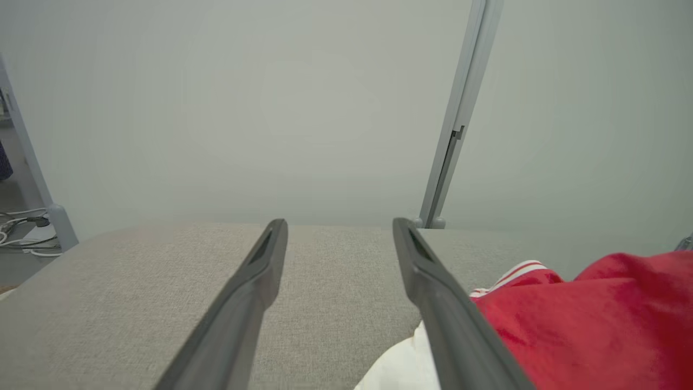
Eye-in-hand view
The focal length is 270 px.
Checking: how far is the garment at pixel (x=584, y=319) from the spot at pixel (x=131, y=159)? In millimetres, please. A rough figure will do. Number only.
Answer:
831
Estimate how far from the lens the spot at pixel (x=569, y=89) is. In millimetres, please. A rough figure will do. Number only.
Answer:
638
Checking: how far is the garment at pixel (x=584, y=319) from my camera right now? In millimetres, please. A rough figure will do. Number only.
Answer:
195
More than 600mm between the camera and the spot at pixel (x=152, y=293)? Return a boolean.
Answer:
false
